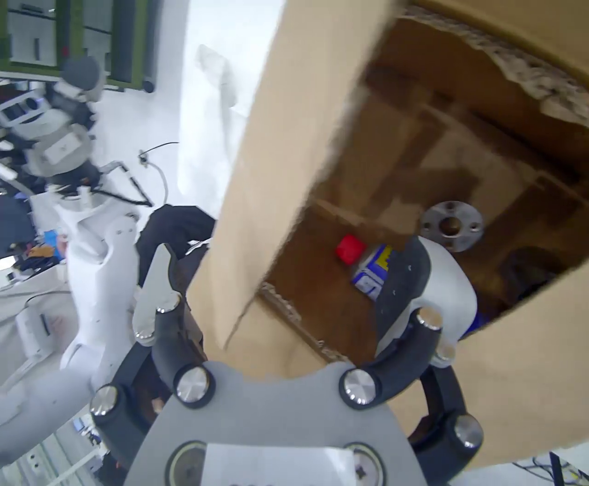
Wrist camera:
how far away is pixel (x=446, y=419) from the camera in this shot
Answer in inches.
2.5in

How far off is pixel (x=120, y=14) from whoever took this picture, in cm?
111.5cm

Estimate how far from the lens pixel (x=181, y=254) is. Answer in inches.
31.9in

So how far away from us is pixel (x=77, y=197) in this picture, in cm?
28.6cm

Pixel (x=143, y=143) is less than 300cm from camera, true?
yes

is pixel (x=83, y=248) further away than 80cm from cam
no

